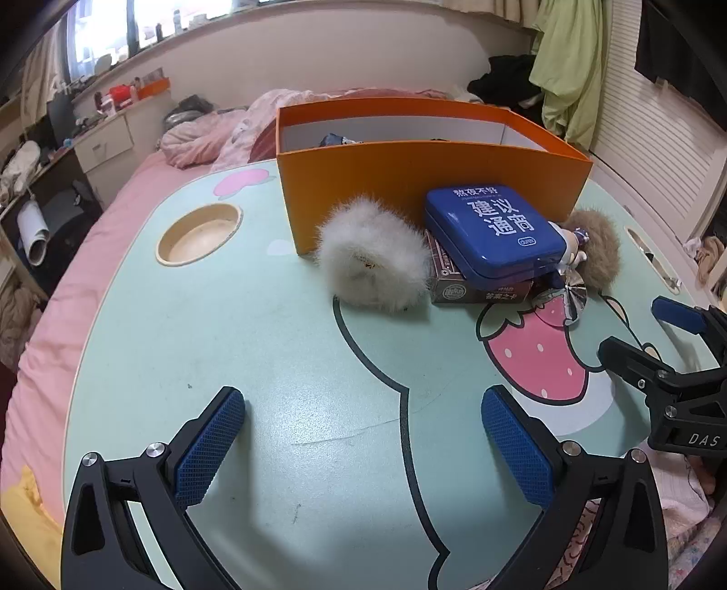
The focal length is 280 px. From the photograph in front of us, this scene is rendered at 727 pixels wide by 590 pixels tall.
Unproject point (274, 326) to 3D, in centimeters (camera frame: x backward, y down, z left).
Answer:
(-13.7, 0.9, 4.5)

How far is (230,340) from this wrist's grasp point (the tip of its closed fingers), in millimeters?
70

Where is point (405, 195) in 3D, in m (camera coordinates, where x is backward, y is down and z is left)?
(-0.148, -0.064, -0.023)

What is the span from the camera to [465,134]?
0.23 metres

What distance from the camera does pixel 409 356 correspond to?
12.7 cm

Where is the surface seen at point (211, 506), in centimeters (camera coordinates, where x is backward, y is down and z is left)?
(-8.1, 8.1, 6.2)

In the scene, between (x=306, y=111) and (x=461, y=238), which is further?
(x=306, y=111)

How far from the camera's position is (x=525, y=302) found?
0.14m

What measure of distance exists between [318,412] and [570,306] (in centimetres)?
14.0

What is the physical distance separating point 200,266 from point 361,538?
0.594 feet

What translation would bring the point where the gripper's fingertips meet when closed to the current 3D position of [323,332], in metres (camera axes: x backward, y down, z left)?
(-0.004, -0.023, 0.019)

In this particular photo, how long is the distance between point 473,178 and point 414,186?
0.04 meters

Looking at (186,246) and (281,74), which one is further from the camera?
(281,74)

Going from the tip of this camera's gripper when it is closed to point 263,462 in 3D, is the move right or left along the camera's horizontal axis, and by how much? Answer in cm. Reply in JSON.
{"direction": "left", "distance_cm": 4.0}

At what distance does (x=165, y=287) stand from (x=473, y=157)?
0.21 m

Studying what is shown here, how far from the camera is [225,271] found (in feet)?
0.53

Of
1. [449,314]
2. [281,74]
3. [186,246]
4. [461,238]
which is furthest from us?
[281,74]

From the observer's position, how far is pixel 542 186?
0.520 feet

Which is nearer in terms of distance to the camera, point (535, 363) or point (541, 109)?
point (535, 363)

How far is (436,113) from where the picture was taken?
0.21m

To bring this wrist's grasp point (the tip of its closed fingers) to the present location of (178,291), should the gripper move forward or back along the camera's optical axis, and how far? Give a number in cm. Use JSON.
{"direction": "forward", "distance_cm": 2.2}

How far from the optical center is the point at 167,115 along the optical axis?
0.85 m

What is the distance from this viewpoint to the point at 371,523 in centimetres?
8.2

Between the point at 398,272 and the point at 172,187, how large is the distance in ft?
2.73

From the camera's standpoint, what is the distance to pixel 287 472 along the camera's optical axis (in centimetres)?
9.4

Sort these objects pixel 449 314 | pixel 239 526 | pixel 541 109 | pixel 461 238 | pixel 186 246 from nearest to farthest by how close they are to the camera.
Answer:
pixel 239 526
pixel 461 238
pixel 449 314
pixel 186 246
pixel 541 109

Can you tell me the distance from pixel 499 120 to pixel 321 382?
0.31m
